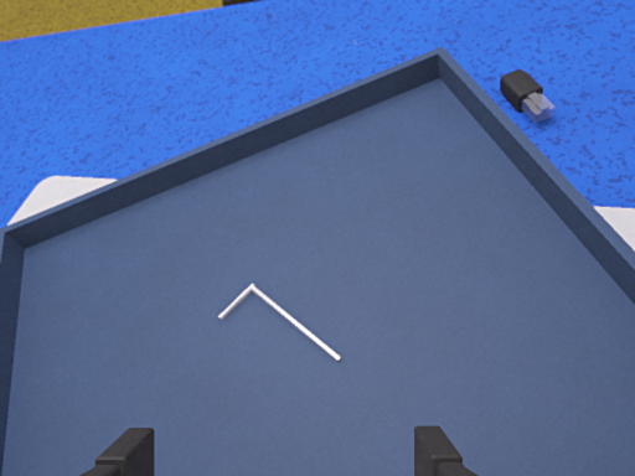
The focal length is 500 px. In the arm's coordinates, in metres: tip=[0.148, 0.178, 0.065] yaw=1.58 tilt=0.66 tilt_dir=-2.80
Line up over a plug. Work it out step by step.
Plug: pixel (526, 96)
Where the gripper would land if lowered straight down: below the image
Error right in the image ≈ 0.117 m
Error up in the image ≈ 0.213 m
Image right, in the arm's axes = (cos(yaw), sin(yaw)) = (cos(1.58), sin(1.58)) = (-0.009, 1.000)
Image up, in the arm's axes = (-sin(yaw), cos(yaw)) = (-1.000, -0.009)
Move = error right × image right + error up × image up = 0.117 × (-0.009, 1.000) + 0.213 × (-1.000, -0.009) = (-0.214, 0.115) m
New position = tip + move = (0.148, 0.178) + (-0.214, 0.115) = (-0.066, 0.293) m
Length of the move = √((-0.214)² + 0.115²) = 0.243 m
Already lined up (within 0.02 m)? 0.243 ≥ 0.02, so no
